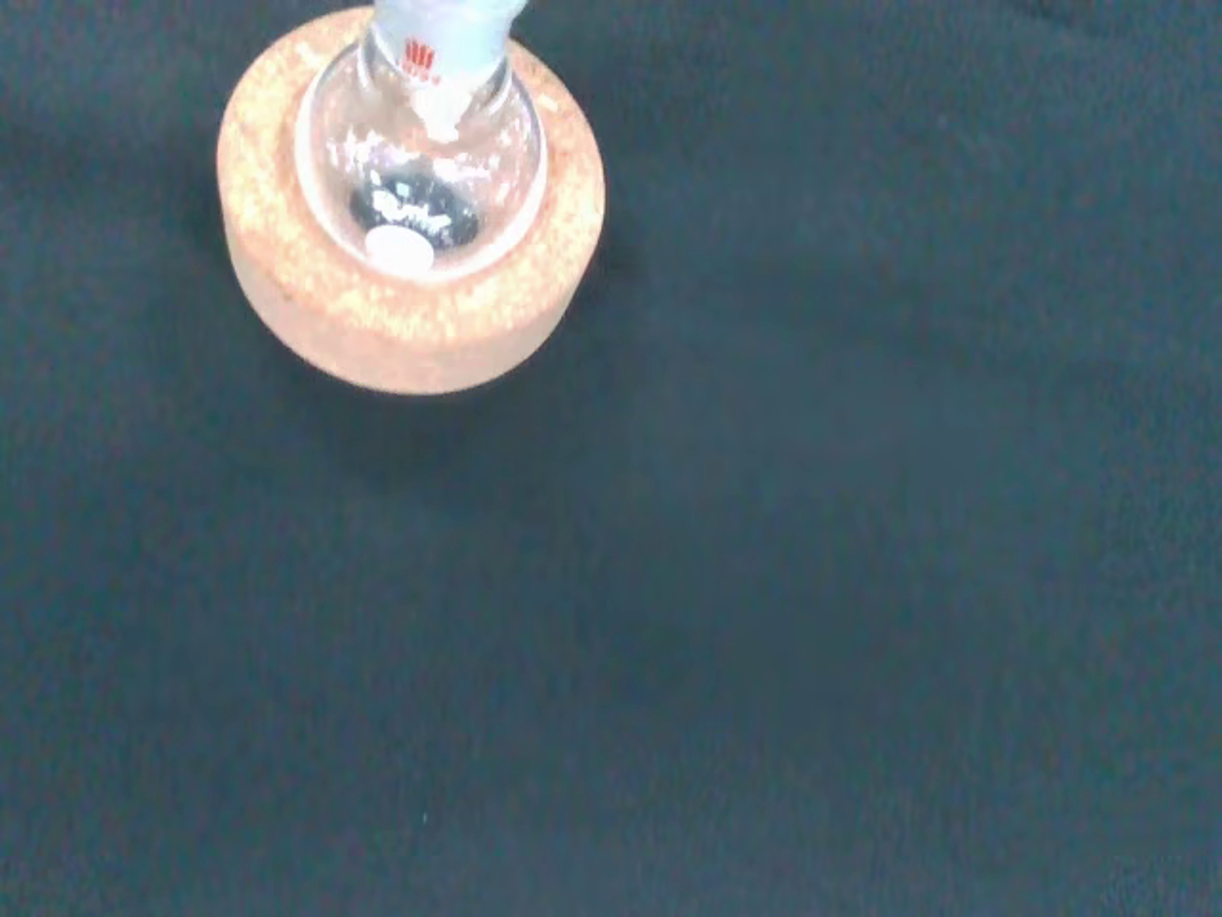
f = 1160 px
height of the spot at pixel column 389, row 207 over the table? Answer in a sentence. Its height is 3.8 cm.
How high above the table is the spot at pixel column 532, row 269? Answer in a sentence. Its height is 2.9 cm.
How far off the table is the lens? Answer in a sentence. It's 24.5 cm up.
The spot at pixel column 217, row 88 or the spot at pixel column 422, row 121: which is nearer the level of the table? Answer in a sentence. The spot at pixel column 217, row 88 is lower.
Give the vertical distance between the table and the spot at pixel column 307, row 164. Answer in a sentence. Its height is 3.5 cm.
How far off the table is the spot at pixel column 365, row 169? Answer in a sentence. Its height is 4.1 cm.
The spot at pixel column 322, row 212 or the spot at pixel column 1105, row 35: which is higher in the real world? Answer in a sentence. It's the spot at pixel column 322, row 212.
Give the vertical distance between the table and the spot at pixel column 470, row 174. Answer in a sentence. Its height is 4.5 cm.
